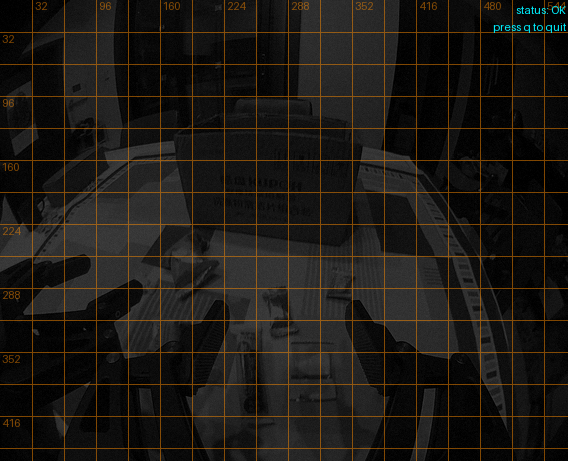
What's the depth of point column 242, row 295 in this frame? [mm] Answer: Around 249 mm.
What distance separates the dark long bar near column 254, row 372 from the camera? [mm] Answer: Depth: 174 mm.
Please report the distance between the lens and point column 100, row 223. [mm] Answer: About 341 mm from the camera.
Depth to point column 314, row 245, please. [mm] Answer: 309 mm or so.
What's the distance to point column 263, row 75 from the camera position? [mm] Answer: It's 1141 mm away.
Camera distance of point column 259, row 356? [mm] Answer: About 192 mm from the camera.
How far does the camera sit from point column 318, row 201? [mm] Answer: Close to 258 mm.
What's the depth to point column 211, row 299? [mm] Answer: I'd estimate 242 mm.
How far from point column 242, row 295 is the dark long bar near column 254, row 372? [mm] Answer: 97 mm
